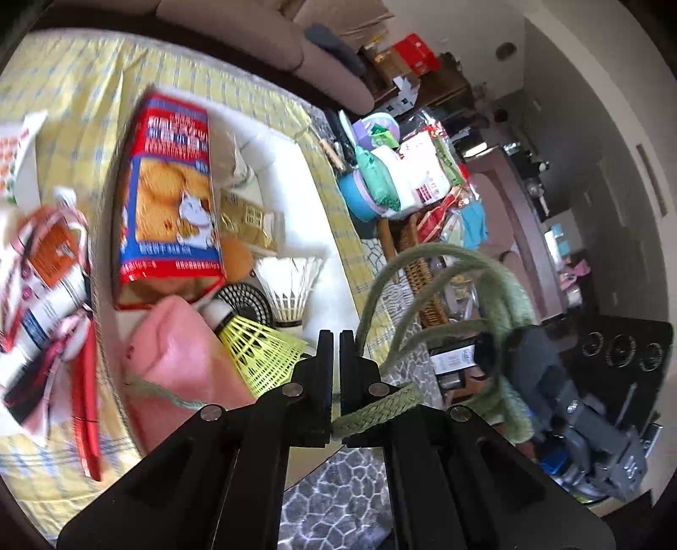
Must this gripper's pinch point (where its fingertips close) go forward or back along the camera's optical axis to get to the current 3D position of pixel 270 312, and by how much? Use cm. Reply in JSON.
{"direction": "forward", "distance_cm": 10.8}

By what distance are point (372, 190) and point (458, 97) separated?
2278 millimetres

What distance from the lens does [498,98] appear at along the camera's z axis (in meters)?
2.437

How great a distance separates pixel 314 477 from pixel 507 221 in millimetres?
1912

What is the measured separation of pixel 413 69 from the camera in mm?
1524

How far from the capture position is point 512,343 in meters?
0.068

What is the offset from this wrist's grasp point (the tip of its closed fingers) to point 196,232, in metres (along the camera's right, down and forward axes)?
(-0.083, -0.059, 0.007)

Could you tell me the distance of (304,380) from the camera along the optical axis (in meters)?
0.087

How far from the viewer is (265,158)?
0.286m

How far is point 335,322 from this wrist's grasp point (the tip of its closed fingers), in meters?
0.123

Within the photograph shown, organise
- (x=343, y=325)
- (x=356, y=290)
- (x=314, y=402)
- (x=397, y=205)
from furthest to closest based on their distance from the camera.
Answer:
(x=397, y=205) > (x=356, y=290) > (x=343, y=325) > (x=314, y=402)

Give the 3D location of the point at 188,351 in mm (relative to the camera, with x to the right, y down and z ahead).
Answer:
(-90, 48, 135)

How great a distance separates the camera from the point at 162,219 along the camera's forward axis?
12.1 centimetres

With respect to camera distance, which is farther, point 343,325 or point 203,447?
point 343,325

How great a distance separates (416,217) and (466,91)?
7.080 feet

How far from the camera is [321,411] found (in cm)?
7.3

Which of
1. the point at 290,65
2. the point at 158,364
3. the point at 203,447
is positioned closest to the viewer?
the point at 203,447

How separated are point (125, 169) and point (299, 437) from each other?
0.556 feet

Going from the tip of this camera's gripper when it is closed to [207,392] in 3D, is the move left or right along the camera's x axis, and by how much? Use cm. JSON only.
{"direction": "left", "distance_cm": 8.1}

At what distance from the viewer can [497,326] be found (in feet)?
0.244

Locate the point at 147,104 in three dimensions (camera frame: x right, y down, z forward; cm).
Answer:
(-14.2, -12.6, 12.5)

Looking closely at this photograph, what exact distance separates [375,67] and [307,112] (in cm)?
113.7

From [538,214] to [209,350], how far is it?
2.289 metres

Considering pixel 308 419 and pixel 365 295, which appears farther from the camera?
pixel 365 295

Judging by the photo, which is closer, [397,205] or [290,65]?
[397,205]

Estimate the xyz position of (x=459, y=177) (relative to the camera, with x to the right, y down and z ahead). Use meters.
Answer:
(0.331, -0.258, 0.613)

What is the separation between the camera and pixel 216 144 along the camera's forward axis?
0.204 metres
